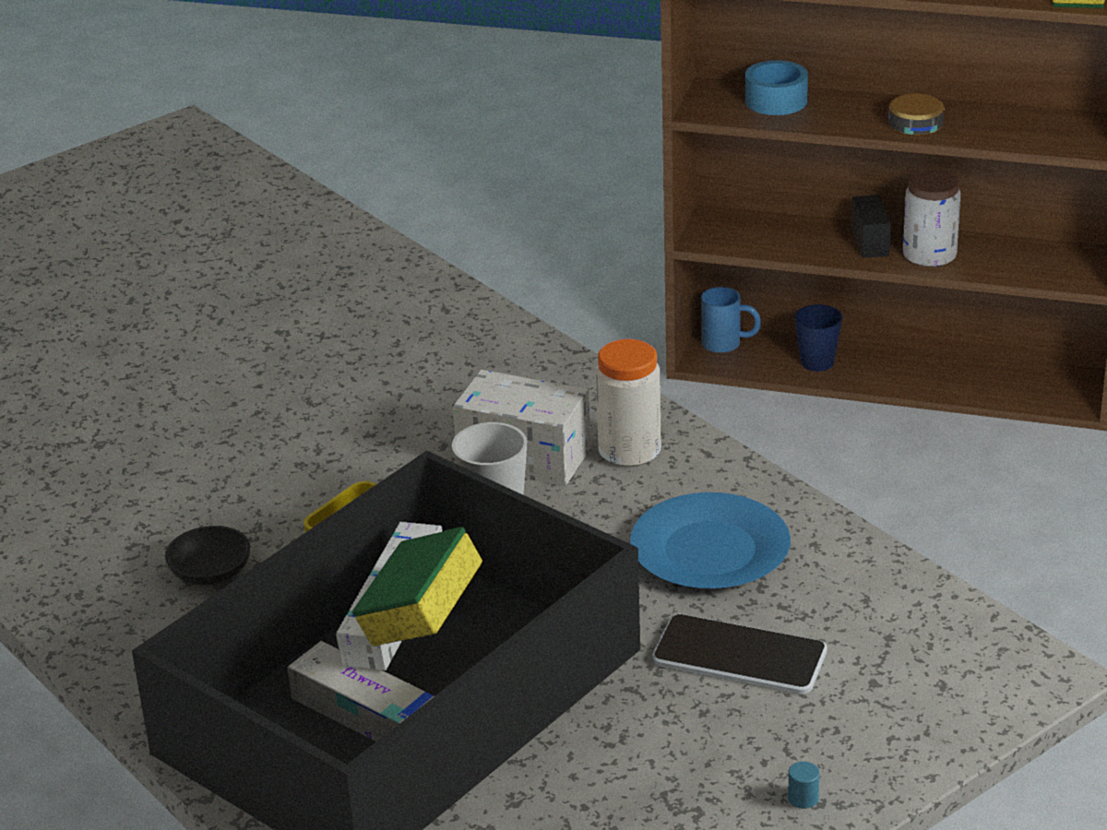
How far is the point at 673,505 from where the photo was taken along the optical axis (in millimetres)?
2374

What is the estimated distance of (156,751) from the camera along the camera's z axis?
2103mm

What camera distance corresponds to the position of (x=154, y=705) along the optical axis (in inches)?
81.33

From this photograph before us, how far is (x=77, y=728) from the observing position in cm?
331.9

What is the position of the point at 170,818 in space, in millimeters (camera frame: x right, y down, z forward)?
(-513, 540, 3159)

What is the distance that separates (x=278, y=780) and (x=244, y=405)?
27.04 inches

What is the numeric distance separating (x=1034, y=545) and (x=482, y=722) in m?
1.739

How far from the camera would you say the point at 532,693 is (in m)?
2.084

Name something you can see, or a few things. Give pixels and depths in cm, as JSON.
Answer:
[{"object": "bowl", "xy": [208, 554], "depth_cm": 235.0}, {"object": "jar", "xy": [628, 402], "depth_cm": 240.5}]

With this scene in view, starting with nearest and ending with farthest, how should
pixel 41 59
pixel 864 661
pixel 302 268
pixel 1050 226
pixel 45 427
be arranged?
pixel 864 661, pixel 45 427, pixel 302 268, pixel 1050 226, pixel 41 59

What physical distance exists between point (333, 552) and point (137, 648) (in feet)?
0.771

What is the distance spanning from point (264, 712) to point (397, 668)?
131 millimetres

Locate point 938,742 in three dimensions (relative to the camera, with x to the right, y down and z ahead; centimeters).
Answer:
(34.0, 29.0, 208.5)

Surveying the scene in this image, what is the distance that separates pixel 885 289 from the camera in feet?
13.073

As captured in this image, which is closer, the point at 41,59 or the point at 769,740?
the point at 769,740

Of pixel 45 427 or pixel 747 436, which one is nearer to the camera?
pixel 45 427

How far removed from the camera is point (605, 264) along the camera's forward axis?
4.338 meters

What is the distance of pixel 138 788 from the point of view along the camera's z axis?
3.210m
